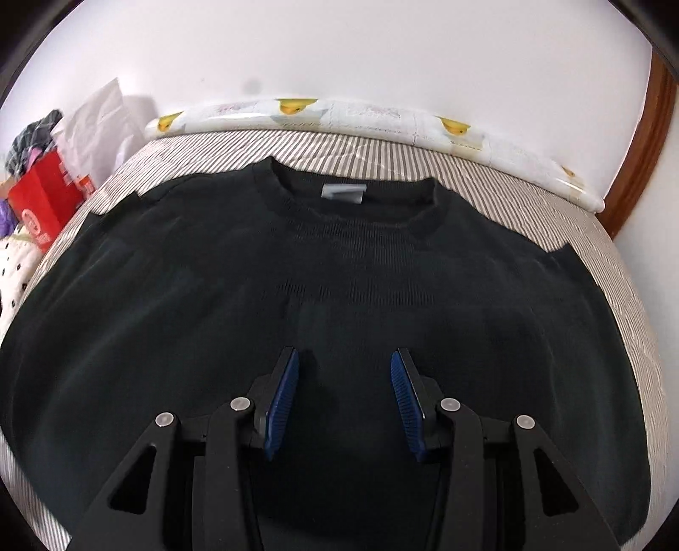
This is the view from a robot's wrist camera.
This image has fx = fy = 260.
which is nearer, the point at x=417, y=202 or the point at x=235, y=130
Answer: the point at x=417, y=202
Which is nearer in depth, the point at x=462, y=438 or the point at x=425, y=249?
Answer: the point at x=462, y=438
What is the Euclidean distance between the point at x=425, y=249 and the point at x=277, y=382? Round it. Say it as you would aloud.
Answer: six inches
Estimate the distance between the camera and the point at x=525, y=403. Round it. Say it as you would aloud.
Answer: four inches
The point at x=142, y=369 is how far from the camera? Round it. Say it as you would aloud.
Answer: four inches
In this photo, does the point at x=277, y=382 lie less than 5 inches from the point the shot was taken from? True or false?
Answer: true
